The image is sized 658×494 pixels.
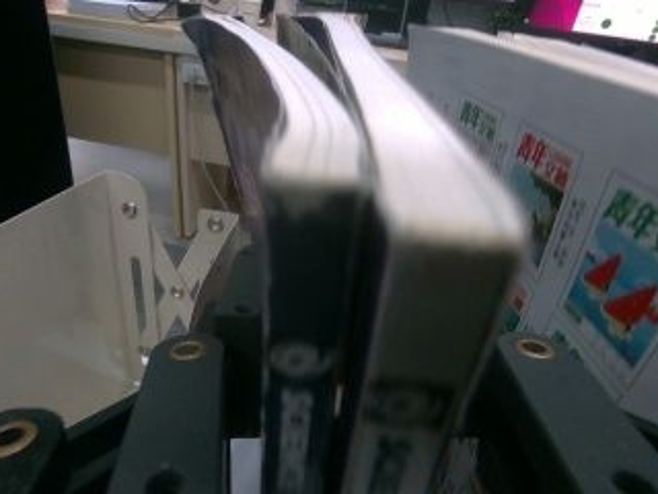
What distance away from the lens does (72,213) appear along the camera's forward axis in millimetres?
219

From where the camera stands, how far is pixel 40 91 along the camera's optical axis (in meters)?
1.091

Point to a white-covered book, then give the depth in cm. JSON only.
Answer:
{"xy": [603, 206], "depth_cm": 9.5}

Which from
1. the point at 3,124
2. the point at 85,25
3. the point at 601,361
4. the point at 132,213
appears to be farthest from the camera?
the point at 85,25

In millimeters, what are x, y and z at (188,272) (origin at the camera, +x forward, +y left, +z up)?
(272, 88, -16)

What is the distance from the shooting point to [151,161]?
2.226 meters

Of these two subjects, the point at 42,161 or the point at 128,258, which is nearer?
the point at 128,258

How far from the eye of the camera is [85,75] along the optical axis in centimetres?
142.0

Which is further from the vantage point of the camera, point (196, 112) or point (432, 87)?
point (196, 112)

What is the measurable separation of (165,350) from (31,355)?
0.192m

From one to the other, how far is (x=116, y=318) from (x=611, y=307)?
27.2 centimetres

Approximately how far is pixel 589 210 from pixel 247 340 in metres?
0.077

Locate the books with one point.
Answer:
(344, 155)

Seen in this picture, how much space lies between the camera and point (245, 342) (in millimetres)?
75

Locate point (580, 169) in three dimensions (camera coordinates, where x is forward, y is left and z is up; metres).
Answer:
(0.101, -0.055, 0.017)

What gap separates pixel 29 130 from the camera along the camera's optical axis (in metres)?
1.149

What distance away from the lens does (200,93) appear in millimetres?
1393

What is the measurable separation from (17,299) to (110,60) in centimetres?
145.3

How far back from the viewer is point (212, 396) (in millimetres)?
60
